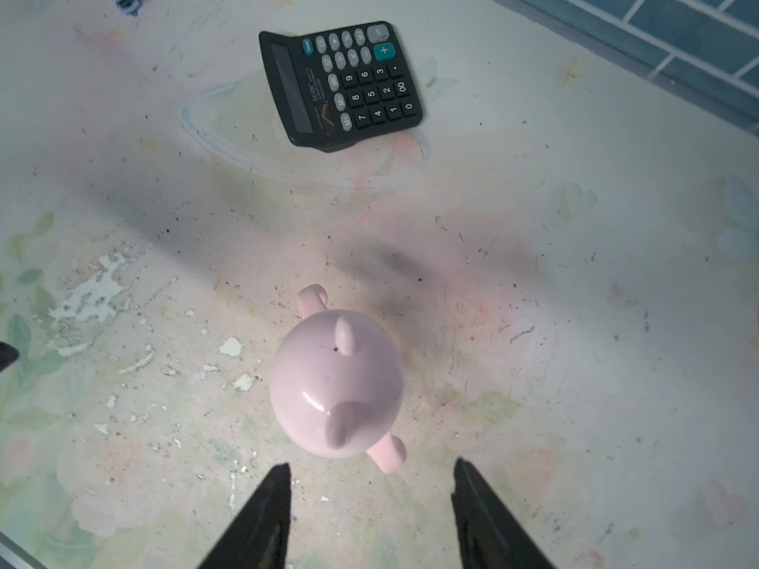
Operator: Looking down the gripper's axis, how far ahead of the tips is the calculator @ (345, 93)?
(a) 320 millimetres (b) 554 millimetres
Robot: a
Operator: For the next grasp on the calculator @ (345, 93), shift left or shift right?
(a) left (b) right
Robot: a
Operator: Seen from my wrist camera, is the calculator @ (345, 93) above or below my line, and how far?
(a) up: 114 millimetres (b) down: 114 millimetres
Robot: a
